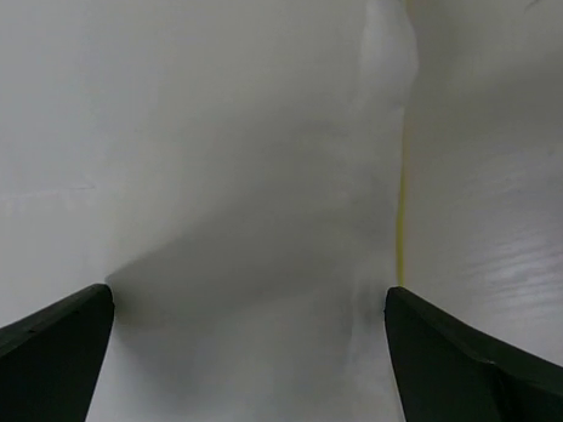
Which is farther away in this picture, the surface at x=468, y=359 or the surface at x=260, y=302? surface at x=260, y=302
Checking: how far is the pillow at x=169, y=131 from the surface at x=227, y=136? Use metres. Roughly is fine. Number only. 0.02
How far does the surface at x=165, y=267 lie from the point of view of this shot? Use metres. Roughly is fine. Number only. 0.15
Would you say the pillow at x=169, y=131 sits under 0.25m away from the camera? (yes/no) Yes
How far from the camera would you say the surface at x=41, y=193 is? Use metres. Roughly is fine. Number only. 0.16
distance from the surface at x=468, y=359 to the surface at x=215, y=61? Use metres. Roughly is fine. Number only. 0.11
Measure how far the surface at x=260, y=302 and the surface at x=239, y=11 are from each other. Use metres. Roughly is fine. Number only. 0.09
